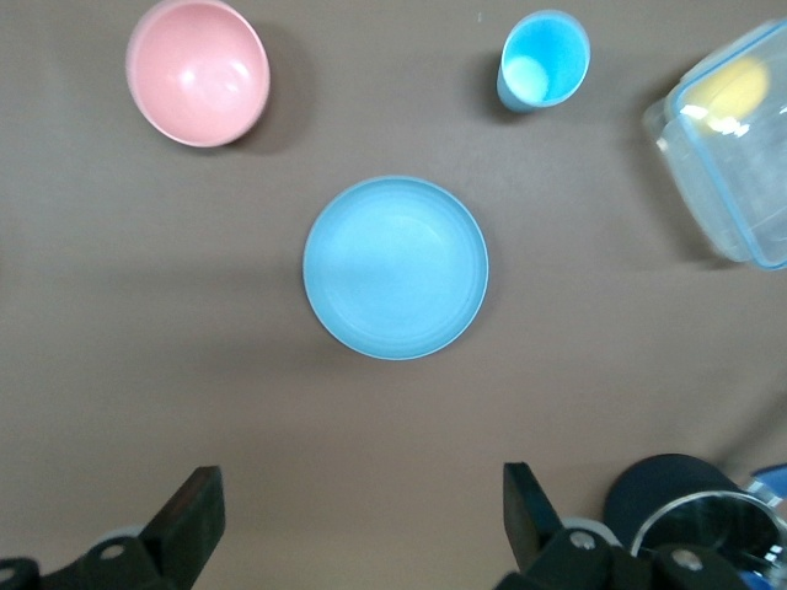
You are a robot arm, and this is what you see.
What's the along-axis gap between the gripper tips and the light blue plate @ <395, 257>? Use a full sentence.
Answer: Projected onto the approach axis, the distance from the fingertips to the light blue plate @ <395, 257> comes to 37.7 cm.
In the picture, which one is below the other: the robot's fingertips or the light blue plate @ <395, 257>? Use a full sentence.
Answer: In the picture, the robot's fingertips are below the light blue plate @ <395, 257>.
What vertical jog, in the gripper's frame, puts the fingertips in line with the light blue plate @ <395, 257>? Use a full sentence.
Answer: The gripper's vertical error to the light blue plate @ <395, 257>, expressed in its own frame, is 6.0 cm up.
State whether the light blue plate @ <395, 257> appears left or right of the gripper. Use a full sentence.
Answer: With respect to the fingers, the light blue plate @ <395, 257> is located on the right.
